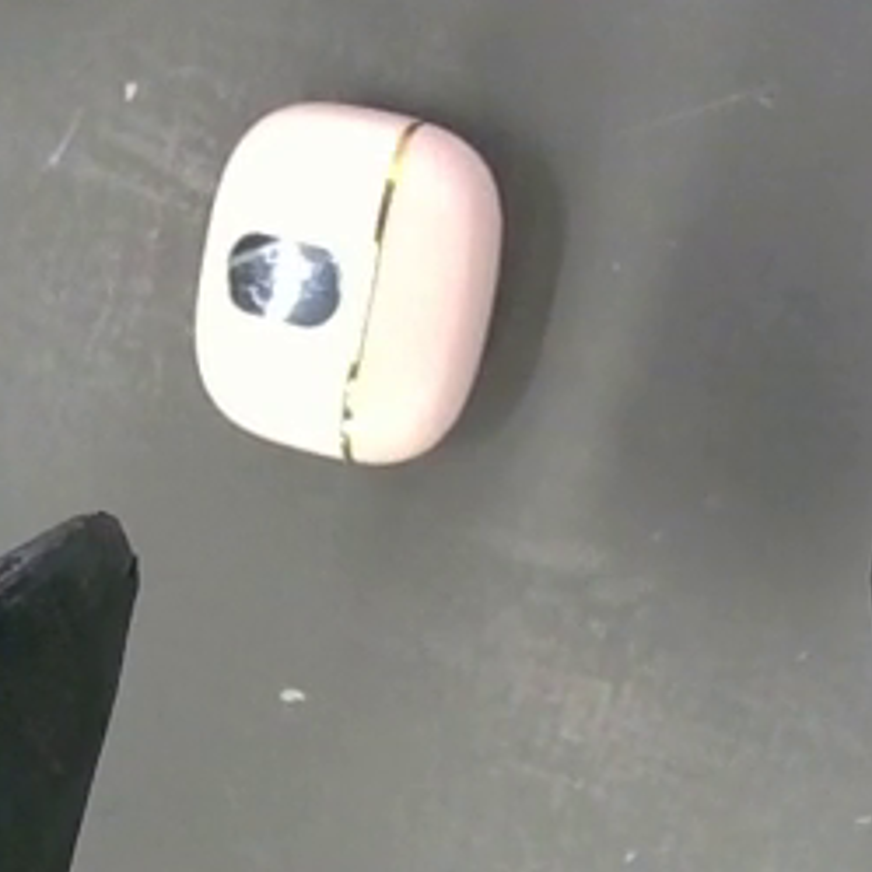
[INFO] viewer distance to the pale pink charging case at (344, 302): 0.203 meters
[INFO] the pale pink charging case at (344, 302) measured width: 0.044 meters
